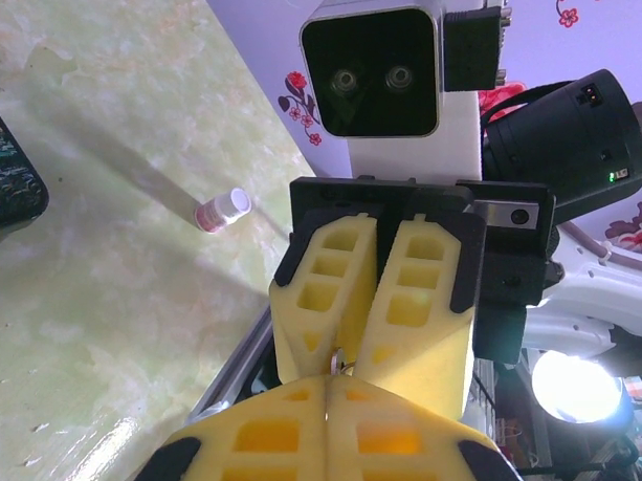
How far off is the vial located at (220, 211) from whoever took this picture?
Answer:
Roughly 37.6 cm
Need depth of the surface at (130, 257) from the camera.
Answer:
Roughly 32.5 cm
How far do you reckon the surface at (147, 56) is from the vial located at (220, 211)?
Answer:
Roughly 18.9 cm
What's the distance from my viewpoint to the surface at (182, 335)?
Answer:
Roughly 33.9 cm
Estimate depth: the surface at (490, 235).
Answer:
Roughly 15.4 cm
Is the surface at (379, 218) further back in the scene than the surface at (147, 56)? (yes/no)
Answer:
No
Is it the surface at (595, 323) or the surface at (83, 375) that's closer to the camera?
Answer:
The surface at (83, 375)
